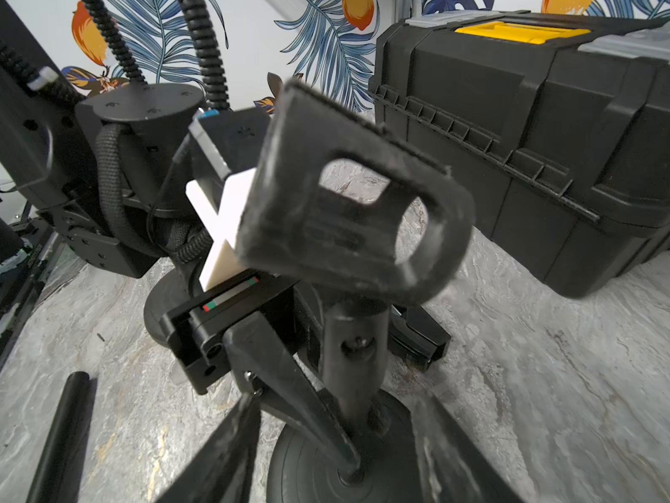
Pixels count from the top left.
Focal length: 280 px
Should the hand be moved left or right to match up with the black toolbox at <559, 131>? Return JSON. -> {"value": "right"}
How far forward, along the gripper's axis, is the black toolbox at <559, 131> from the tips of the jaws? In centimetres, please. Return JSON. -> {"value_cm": 18.5}
